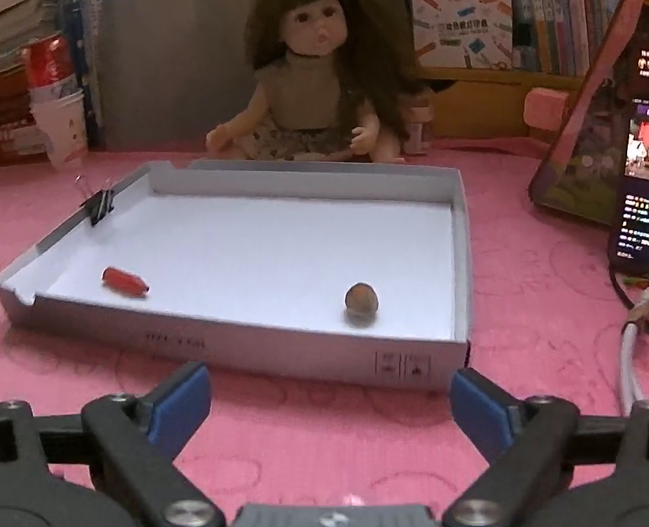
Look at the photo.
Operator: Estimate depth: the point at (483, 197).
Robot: 0.437 m
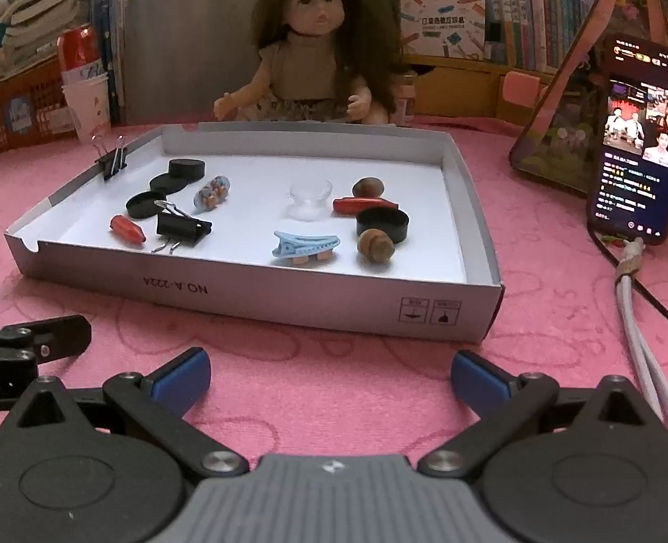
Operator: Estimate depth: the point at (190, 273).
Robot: 0.171 m
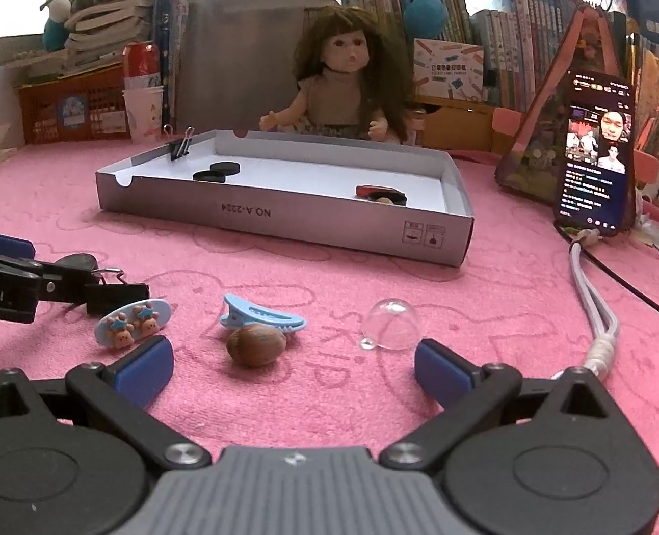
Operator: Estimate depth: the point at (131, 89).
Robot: 0.531 m
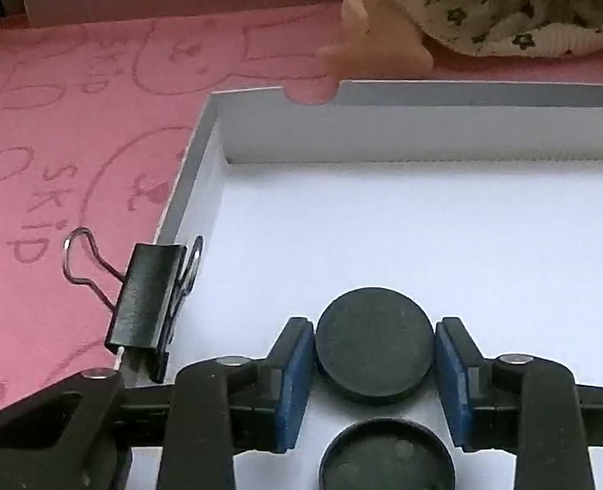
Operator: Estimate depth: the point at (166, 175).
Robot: 0.244 m
